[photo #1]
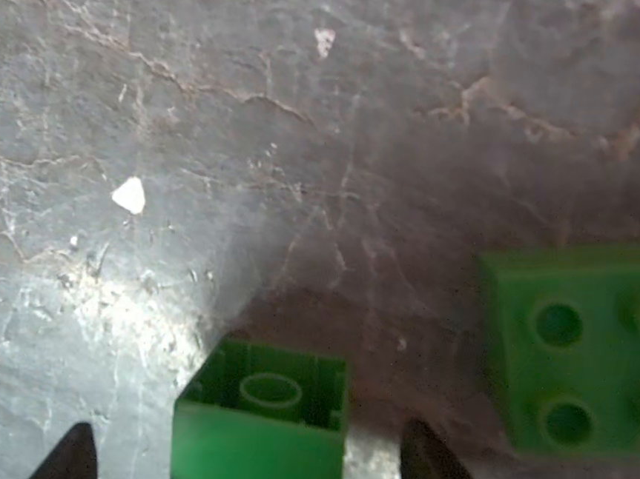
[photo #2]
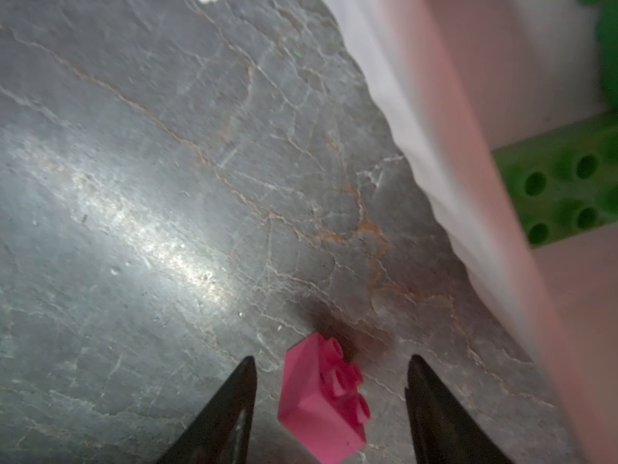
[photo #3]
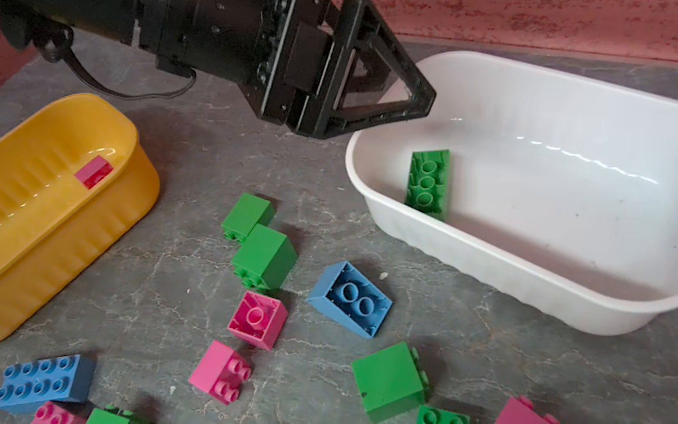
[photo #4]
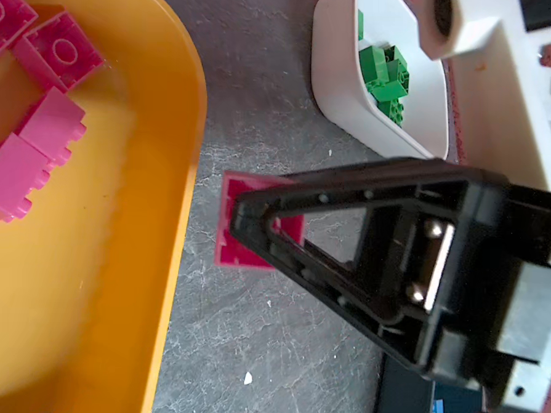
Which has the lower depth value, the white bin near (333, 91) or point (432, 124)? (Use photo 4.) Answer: the white bin near (333, 91)
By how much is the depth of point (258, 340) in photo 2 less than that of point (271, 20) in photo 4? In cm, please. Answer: 28.6 cm
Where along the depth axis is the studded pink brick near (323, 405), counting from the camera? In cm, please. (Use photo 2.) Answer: roughly 9.5 cm
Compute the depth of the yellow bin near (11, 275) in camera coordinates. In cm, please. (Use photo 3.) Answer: roughly 35.4 cm
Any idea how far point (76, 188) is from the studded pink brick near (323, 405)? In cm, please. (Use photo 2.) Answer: roughly 11.8 cm
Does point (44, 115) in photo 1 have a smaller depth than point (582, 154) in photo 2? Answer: no
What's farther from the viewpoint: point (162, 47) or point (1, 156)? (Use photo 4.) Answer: point (162, 47)
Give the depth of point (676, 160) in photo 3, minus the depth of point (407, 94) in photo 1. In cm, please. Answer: 19.4 cm
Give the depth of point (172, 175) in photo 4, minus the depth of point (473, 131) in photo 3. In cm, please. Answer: -17.0 cm
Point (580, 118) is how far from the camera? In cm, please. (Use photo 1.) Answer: roughly 11.0 cm
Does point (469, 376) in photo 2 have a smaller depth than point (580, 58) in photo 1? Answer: no
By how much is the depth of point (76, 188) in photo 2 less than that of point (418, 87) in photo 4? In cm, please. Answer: 50.0 cm
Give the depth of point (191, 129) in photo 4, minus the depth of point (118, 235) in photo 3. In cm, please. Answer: -18.4 cm
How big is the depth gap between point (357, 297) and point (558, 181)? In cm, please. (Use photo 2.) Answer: roughly 4.0 cm
